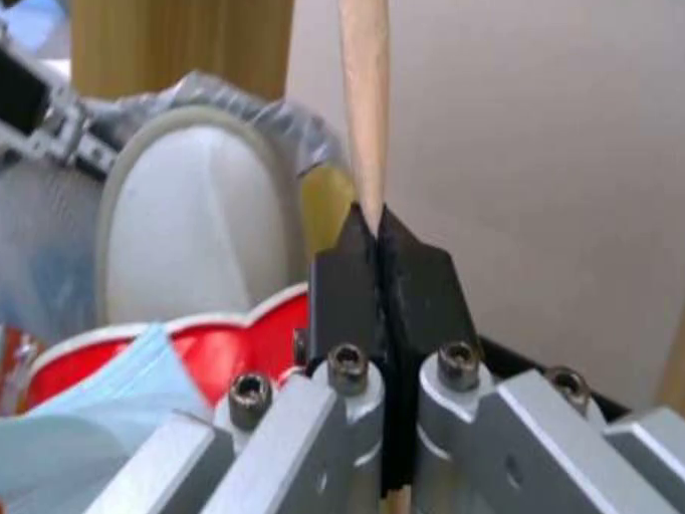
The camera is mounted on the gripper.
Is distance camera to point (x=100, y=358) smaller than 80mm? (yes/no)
No.
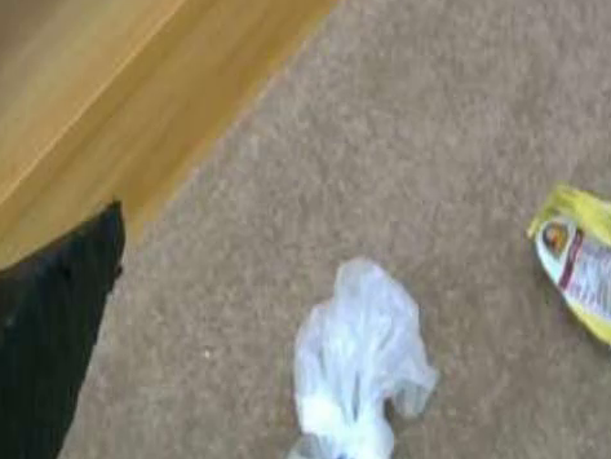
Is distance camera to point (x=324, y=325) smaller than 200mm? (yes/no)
No.
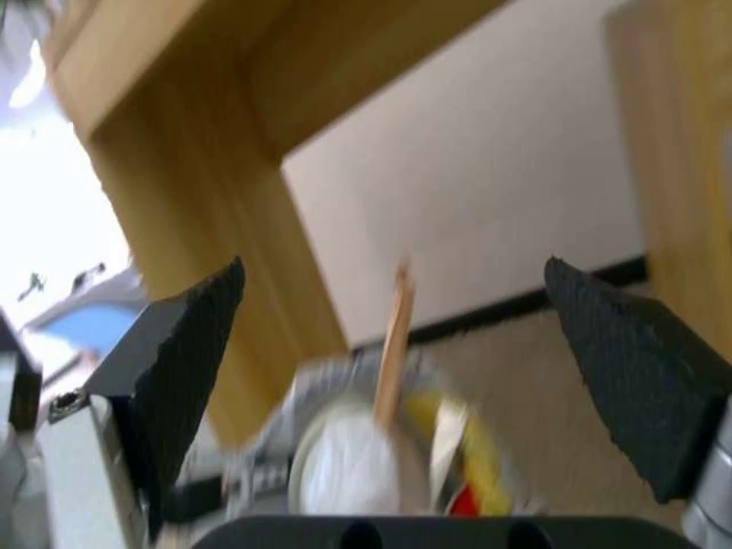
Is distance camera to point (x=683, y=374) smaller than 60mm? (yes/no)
No.
